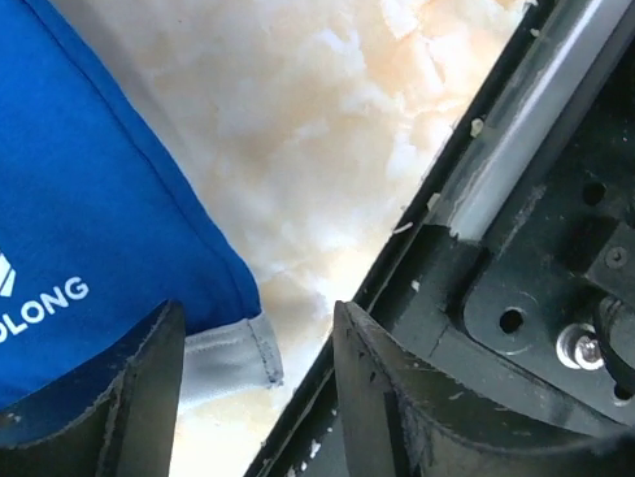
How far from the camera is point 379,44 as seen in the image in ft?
0.50

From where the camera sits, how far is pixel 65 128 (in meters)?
0.14

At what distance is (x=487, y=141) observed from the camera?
0.16 metres

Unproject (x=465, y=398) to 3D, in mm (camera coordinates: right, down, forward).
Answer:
(22, 24, 87)

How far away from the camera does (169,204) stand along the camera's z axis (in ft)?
0.47

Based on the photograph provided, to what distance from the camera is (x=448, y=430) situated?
69 millimetres

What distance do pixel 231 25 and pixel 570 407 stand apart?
146 millimetres

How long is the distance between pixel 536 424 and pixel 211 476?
0.378ft

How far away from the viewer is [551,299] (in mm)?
161

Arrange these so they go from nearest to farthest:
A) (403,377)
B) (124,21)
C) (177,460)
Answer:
1. (403,377)
2. (124,21)
3. (177,460)

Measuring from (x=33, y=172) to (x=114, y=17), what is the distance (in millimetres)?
45

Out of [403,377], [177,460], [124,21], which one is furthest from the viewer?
[177,460]

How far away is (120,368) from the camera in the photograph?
9.2cm

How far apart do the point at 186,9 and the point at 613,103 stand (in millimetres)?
114

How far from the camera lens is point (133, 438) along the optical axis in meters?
0.08

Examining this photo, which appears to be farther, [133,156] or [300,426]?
[300,426]

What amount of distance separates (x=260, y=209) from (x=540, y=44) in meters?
0.09

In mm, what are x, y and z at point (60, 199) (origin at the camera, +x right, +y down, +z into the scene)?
(-66, -10, 138)

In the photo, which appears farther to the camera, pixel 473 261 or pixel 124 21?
pixel 473 261

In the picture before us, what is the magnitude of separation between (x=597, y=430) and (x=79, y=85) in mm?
175

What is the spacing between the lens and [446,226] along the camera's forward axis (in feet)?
0.53

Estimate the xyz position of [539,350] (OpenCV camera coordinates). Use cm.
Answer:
(6.1, 3.1, 16.3)

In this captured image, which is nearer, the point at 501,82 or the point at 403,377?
the point at 403,377
